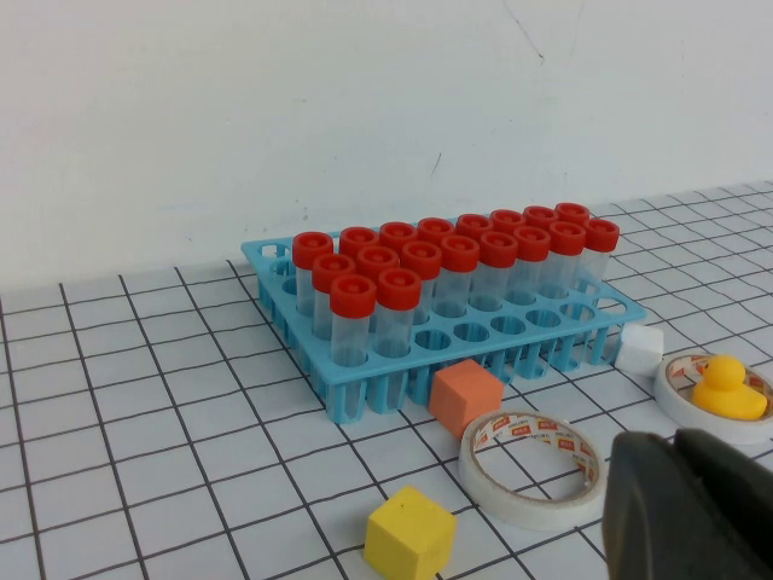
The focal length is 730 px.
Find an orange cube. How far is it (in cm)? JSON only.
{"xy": [465, 392], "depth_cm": 49.2}
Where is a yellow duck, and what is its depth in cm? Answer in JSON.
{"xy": [722, 395], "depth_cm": 53.1}
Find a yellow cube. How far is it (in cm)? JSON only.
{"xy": [408, 537], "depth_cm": 38.1}
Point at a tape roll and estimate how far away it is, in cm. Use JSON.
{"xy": [509, 506], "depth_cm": 43.6}
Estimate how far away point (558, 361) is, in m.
0.58
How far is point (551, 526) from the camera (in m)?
0.44
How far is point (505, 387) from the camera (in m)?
0.56
